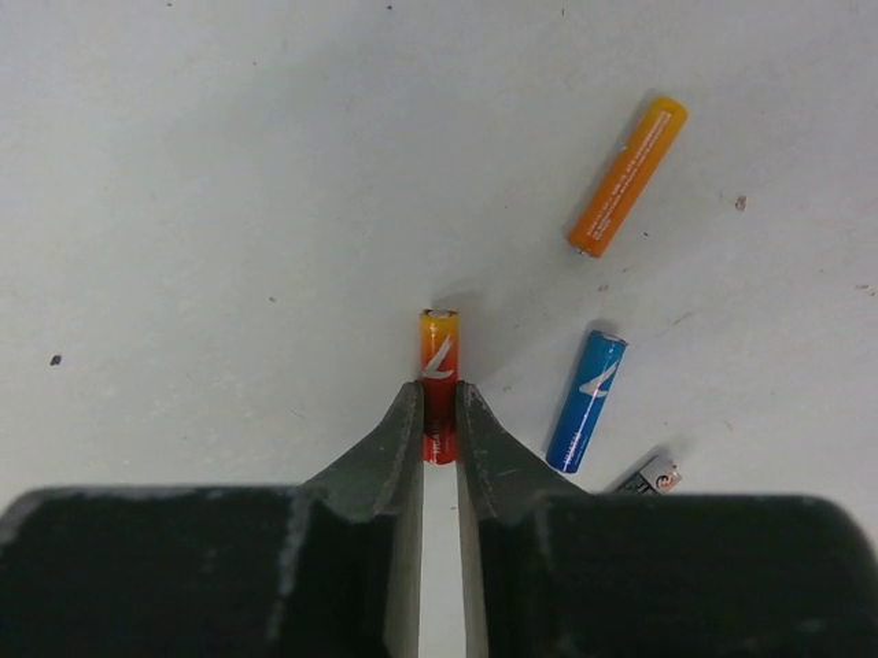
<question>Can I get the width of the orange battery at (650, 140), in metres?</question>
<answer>0.010 m</answer>
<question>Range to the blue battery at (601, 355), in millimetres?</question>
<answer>151 mm</answer>
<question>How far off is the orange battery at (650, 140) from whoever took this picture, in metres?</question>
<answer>0.135 m</answer>
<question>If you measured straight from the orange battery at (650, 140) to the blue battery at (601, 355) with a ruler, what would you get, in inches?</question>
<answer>2.3 in</answer>
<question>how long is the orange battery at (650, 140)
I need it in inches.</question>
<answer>1.7 in</answer>
